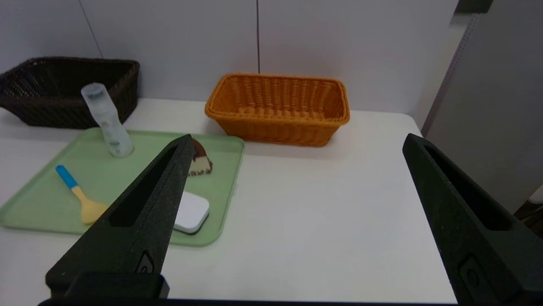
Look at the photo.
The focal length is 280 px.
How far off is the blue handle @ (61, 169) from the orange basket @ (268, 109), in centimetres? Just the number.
44.9
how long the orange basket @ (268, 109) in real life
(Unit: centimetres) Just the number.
28.3
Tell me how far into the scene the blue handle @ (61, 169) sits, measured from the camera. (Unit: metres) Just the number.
0.508
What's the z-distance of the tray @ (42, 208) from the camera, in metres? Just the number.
0.464
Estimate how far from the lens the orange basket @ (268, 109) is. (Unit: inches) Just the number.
27.3
